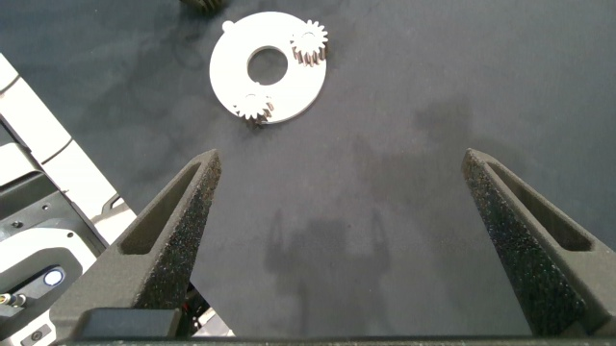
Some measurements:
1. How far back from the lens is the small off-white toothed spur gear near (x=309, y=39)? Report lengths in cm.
34.8
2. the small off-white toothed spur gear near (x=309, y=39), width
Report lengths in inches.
1.5
